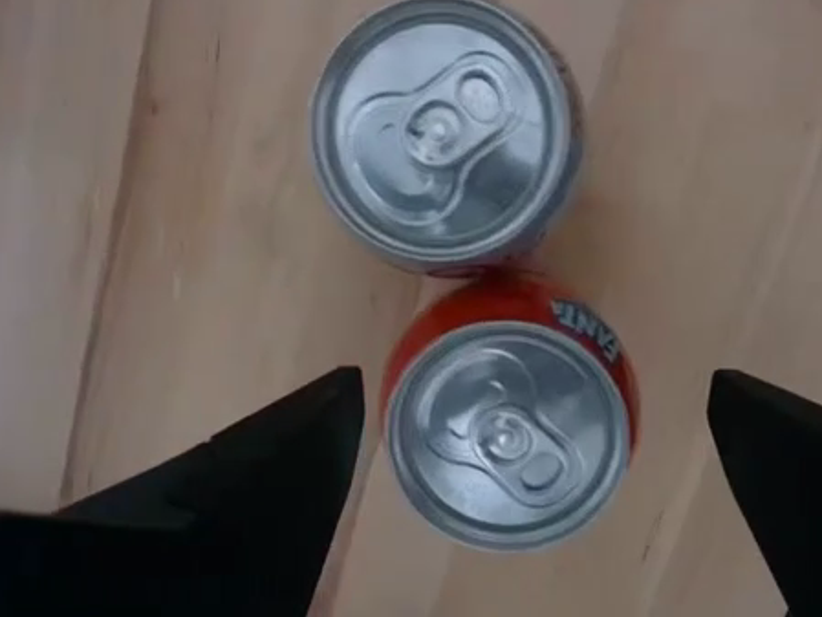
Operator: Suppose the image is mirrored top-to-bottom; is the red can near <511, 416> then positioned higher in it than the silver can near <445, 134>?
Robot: Yes
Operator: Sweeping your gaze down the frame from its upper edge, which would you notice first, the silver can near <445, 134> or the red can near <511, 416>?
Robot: The silver can
